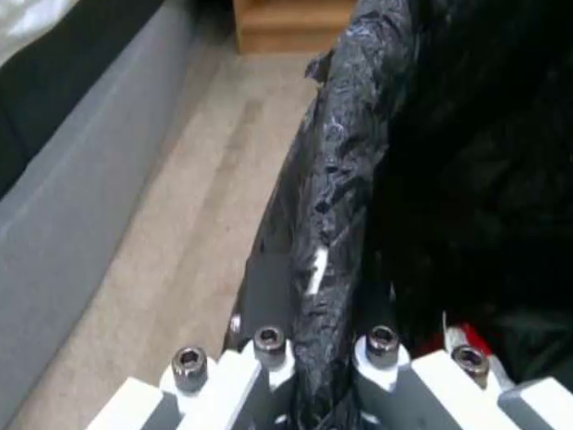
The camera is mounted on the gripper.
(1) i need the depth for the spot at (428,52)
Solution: Approximately 5.5 inches.
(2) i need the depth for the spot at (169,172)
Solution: Approximately 32.7 inches.
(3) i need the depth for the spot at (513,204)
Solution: Approximately 8.3 inches.
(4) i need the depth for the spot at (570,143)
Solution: Approximately 7.6 inches.
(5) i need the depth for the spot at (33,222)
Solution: Approximately 20.5 inches.
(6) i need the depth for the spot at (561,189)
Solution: Approximately 8.0 inches.
